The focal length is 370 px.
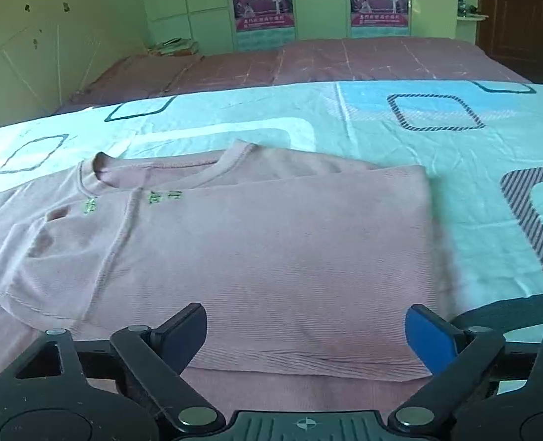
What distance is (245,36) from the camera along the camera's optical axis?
2272 mm

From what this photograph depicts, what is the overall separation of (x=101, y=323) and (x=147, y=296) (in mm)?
39

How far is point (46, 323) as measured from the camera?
0.23 meters

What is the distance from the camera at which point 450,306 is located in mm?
209

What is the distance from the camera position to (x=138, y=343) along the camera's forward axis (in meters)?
0.09

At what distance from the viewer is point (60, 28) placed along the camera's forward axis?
4.298 feet

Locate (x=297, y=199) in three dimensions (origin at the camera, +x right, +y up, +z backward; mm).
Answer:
(21, 17, -300)

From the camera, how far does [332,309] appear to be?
21.3cm

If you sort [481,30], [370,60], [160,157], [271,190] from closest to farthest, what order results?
1. [271,190]
2. [160,157]
3. [370,60]
4. [481,30]

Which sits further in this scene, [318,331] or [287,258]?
[287,258]

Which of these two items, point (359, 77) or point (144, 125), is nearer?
point (144, 125)

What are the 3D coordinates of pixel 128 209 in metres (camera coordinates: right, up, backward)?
(-0.132, 0.010, -0.322)

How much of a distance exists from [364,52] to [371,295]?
1.53m

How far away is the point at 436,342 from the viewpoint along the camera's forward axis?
0.10 m

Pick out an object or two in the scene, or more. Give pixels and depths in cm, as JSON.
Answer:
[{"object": "maroon cover", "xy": [307, 64], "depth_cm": 138.2}, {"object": "headboard", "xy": [15, 57], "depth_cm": 106.1}]

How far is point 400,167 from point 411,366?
19.3 centimetres

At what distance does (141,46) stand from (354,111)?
2226mm

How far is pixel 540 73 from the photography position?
2.52m
